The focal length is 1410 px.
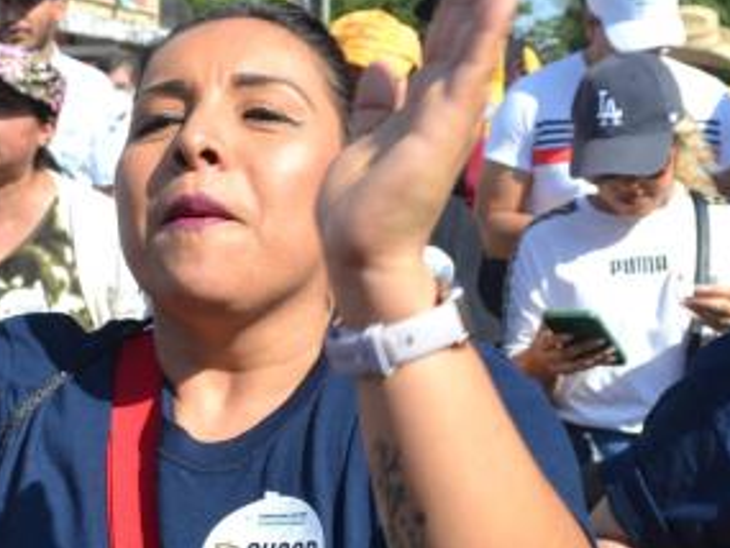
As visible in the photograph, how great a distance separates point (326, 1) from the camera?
144 ft

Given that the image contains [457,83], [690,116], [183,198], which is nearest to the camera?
[457,83]

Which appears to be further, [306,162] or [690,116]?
[690,116]

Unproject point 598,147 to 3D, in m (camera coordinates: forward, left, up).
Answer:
(3.30, -0.54, 0.29)

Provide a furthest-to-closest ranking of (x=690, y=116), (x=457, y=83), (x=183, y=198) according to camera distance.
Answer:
(x=690, y=116)
(x=183, y=198)
(x=457, y=83)

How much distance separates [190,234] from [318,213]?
1.17 ft

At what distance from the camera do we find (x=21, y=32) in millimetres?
5085

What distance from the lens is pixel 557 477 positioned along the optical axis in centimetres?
146

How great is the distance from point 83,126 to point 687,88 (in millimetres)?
2126

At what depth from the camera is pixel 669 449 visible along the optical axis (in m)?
1.91

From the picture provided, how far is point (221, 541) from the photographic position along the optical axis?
1538mm

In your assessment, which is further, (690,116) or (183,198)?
(690,116)

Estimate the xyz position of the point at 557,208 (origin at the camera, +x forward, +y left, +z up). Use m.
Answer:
(3.58, -0.48, 0.16)

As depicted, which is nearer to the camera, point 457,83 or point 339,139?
point 457,83

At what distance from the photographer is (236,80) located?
1.64 metres

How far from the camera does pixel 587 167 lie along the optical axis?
3.31 metres

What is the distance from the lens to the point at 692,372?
1953 mm

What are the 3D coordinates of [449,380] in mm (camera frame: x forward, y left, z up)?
(1191, -71, -89)

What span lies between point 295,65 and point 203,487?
1.67 ft

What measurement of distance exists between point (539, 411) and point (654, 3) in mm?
2912

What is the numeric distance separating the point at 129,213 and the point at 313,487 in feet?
1.31

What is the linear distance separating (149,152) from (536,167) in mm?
2586

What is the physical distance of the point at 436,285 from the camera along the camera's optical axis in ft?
4.01
